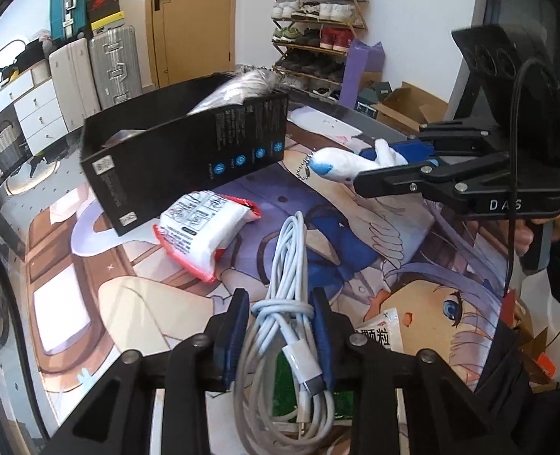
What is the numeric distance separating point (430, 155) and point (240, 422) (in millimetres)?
203

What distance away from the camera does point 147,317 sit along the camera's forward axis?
0.12 meters

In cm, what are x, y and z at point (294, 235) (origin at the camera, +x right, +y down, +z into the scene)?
(0.8, 0.4, 12.6)

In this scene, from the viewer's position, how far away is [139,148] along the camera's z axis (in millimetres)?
133

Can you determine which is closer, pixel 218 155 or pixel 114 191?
pixel 114 191

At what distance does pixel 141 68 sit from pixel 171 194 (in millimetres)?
2314

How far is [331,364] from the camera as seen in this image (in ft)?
0.22

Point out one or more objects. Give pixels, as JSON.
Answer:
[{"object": "black cable", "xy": [515, 139]}, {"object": "black sensor box", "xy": [513, 73]}]

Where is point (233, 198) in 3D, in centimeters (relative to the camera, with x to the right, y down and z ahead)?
(-3.4, -2.1, 17.3)

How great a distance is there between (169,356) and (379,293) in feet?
0.44

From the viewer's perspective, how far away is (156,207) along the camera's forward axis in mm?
173

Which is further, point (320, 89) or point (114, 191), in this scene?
point (320, 89)

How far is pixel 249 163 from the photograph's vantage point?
214mm

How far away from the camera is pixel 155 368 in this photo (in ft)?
0.21

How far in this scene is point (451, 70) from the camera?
876 mm

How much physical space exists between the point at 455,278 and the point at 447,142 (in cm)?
11.2

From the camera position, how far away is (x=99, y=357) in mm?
99

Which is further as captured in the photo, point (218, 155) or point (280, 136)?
point (280, 136)
